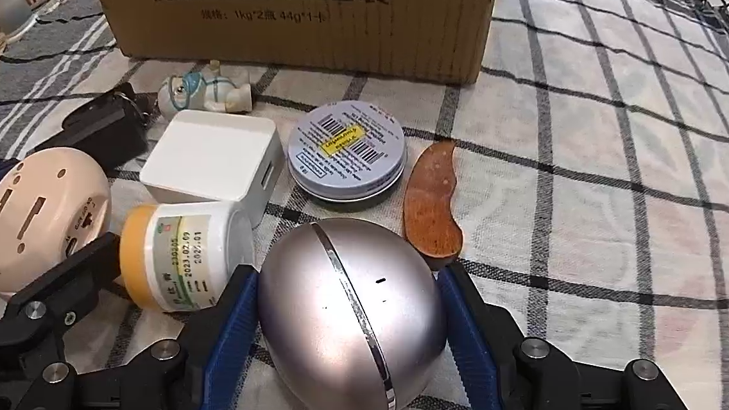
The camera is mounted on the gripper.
[request] Nudging the white charger so it sits nearer the image's vertical centre line means moving it which way, right or left?
(A) left
(B) right
[reply] (B) right
[request] If the photo were rotated 180 degrees, which side would the white charger end up on, right or left?
(A) right
(B) left
[reply] (A) right
